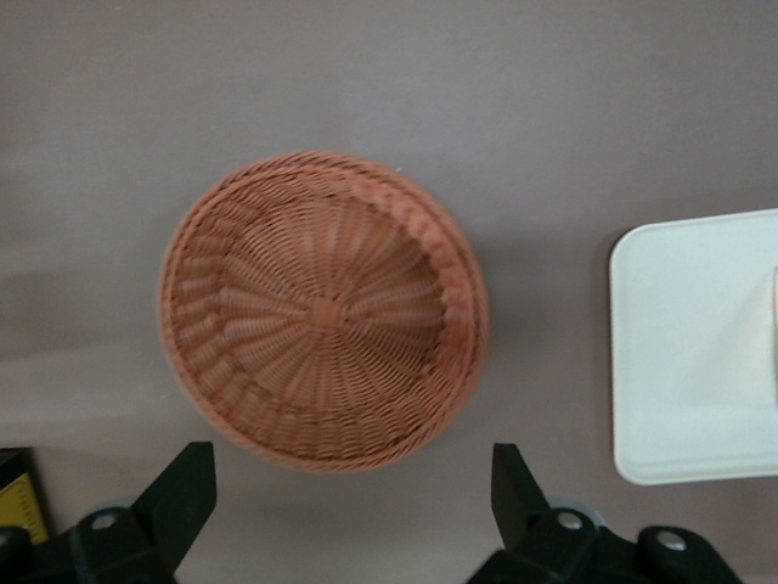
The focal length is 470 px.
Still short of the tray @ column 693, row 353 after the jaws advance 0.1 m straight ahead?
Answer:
Yes
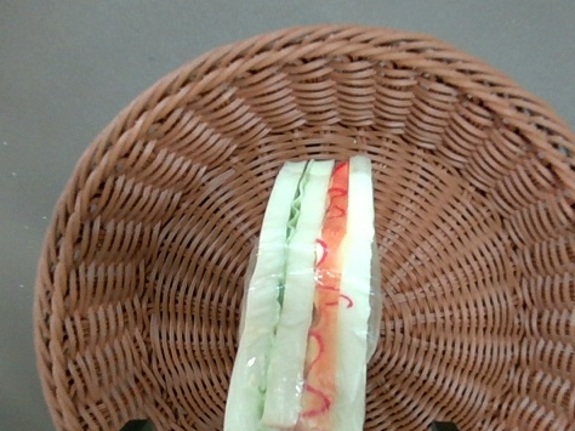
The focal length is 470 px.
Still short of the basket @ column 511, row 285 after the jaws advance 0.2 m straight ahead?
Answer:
No
